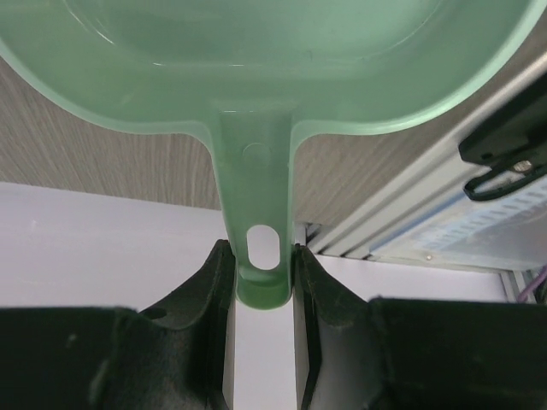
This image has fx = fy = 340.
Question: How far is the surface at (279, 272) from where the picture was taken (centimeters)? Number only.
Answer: 13.3

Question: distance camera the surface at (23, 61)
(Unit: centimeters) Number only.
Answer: 8.8

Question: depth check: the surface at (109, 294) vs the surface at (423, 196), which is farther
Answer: surface at (109, 294)

